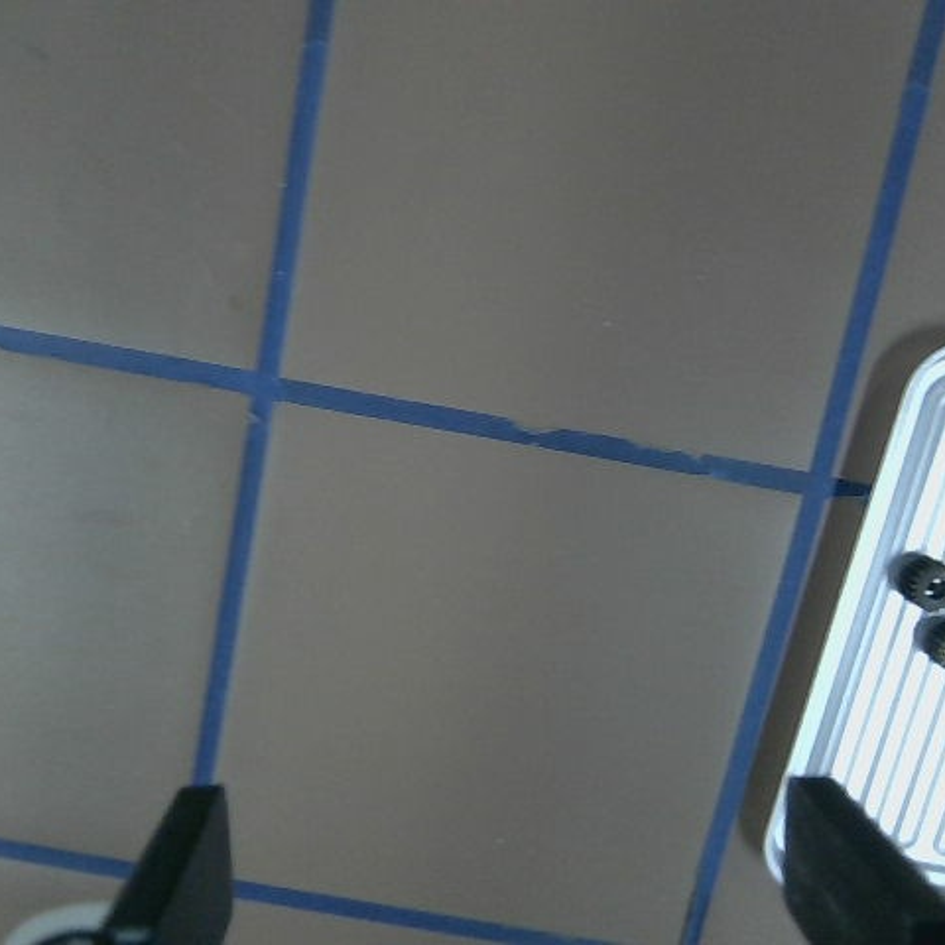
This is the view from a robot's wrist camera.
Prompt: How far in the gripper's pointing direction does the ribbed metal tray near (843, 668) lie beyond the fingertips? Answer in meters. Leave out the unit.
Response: 0.241

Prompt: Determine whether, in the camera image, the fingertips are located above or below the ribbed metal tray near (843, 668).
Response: below

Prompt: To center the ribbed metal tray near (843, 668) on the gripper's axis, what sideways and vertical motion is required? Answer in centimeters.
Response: right 17.0, then down 5.1

